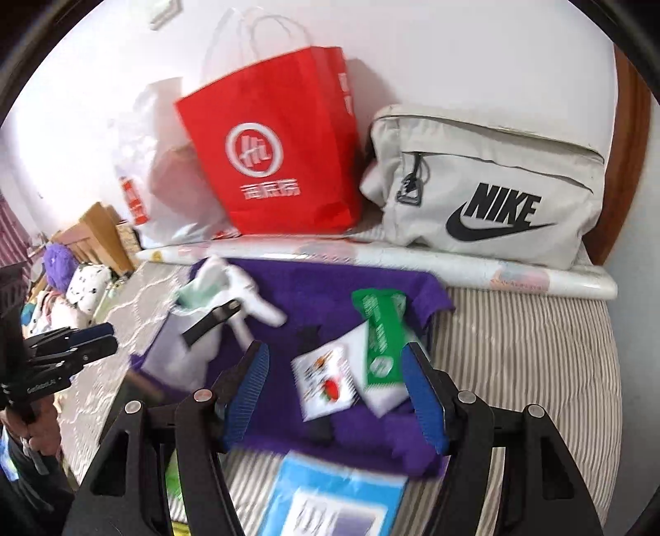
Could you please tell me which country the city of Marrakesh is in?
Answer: Morocco
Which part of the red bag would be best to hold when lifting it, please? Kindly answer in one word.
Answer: Handles
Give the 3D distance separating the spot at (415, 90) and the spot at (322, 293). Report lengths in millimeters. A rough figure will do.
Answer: 324 mm
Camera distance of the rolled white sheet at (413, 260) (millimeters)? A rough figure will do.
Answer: 281 mm
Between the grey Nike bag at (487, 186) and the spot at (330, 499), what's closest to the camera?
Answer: The spot at (330, 499)
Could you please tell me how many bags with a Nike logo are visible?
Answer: Just one
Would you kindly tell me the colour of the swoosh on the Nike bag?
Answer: The swoosh is black.
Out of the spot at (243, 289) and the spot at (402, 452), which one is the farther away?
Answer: The spot at (243, 289)
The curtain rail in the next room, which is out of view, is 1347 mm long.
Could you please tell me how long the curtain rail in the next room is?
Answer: 1347 mm
